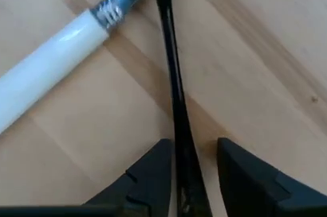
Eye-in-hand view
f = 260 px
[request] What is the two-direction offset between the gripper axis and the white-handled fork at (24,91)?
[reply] Left: 67 millimeters, then up: 26 millimeters
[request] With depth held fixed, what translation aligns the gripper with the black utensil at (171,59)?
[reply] Left: 11 millimeters, then up: 38 millimeters
